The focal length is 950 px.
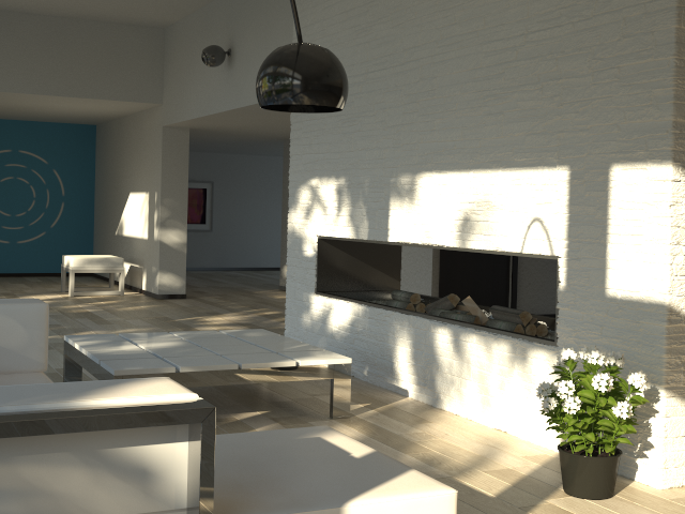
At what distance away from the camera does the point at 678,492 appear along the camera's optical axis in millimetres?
3751

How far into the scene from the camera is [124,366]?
4.44 meters

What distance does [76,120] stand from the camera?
13.0m

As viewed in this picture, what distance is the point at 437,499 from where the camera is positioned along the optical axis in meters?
2.39

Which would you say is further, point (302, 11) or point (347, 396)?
point (302, 11)

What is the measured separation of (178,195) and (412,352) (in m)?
5.91

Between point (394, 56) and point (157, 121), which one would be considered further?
point (157, 121)

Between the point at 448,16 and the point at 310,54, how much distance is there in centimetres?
254

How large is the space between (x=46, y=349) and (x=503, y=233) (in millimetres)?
2208

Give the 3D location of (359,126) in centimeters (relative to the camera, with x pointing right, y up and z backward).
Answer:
(11, 83, -605)

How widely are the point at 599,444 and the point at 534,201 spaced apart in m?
1.27

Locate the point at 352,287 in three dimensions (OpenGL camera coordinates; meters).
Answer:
(0.07, -0.22, -6.75)

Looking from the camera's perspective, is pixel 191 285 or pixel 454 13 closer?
pixel 454 13

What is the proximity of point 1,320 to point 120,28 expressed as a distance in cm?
720

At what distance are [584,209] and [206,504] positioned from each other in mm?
2629

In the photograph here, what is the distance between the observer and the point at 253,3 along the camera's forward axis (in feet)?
26.7

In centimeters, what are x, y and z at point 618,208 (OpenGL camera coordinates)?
(115, 20, -396)

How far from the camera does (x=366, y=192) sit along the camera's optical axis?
19.5 ft

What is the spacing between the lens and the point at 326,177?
6476 millimetres

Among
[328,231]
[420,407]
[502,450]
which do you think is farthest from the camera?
[328,231]

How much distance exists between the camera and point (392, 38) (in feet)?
18.6

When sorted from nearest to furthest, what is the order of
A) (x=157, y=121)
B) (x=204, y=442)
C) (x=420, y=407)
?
(x=204, y=442) < (x=420, y=407) < (x=157, y=121)

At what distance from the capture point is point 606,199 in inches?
159
